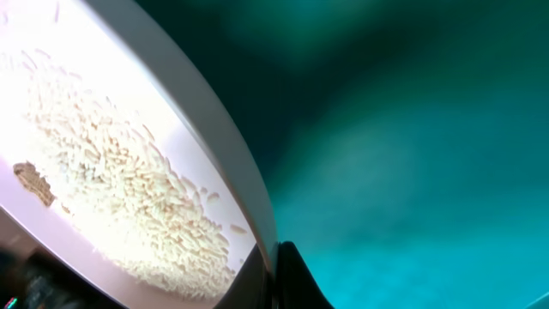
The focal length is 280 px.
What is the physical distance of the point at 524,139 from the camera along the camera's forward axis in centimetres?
9.1

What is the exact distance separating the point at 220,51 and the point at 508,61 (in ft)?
0.319

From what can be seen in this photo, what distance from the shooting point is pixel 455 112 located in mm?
94

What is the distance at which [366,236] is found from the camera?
0.142m

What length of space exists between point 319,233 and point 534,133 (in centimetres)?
10.0

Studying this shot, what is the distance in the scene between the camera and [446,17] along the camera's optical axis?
8.1 centimetres

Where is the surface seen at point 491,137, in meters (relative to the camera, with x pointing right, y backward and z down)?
(0.074, -0.095, -0.006)

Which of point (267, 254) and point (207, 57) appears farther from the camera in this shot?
point (207, 57)

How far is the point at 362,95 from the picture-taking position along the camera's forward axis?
10.3cm

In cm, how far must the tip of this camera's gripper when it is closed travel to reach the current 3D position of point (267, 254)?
2.1

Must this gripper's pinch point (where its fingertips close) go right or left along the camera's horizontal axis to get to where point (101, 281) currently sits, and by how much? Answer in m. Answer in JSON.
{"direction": "left", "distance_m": 0.102}

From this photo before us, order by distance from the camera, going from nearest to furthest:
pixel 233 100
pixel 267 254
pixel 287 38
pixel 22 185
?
pixel 267 254
pixel 287 38
pixel 233 100
pixel 22 185

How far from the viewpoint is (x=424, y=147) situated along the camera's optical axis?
10.5cm

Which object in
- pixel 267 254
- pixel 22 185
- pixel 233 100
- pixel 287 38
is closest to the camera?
pixel 267 254

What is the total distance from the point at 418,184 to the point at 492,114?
0.037m

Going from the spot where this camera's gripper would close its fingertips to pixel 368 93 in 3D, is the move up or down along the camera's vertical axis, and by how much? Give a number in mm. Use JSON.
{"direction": "up", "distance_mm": 56}

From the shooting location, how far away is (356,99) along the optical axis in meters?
0.104

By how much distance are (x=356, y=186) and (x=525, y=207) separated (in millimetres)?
62

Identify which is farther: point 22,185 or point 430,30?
point 22,185

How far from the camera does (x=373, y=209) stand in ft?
0.429

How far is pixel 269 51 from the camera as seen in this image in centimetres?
10.6

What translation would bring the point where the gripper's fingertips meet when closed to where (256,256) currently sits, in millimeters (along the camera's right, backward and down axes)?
(-5, 17, -5)

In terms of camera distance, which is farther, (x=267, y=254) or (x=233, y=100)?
(x=233, y=100)

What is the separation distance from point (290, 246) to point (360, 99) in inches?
2.31

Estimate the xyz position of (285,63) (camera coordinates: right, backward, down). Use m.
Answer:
(0.003, -0.106, -0.035)

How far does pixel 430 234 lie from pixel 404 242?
0.013m

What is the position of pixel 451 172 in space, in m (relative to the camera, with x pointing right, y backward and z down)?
(0.068, -0.107, 0.007)
